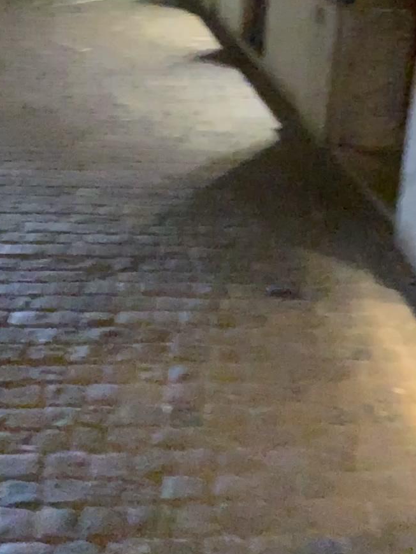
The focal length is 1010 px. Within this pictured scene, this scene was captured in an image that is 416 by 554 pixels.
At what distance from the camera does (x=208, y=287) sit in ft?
10.8

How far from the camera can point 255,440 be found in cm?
250

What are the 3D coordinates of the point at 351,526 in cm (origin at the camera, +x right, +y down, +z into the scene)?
(31, 53, 220)

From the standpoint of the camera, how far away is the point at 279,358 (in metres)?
2.88

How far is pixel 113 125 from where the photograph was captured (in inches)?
192

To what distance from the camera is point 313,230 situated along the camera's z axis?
3790mm

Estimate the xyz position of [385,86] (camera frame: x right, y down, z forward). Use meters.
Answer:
(0.81, -0.87, 4.54)

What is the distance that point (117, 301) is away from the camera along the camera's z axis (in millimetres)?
3175

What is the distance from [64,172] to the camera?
167 inches

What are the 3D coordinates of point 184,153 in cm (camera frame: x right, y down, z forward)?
(-11, -55, 453)

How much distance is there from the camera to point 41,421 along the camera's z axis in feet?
8.35

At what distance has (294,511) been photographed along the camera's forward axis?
224 cm
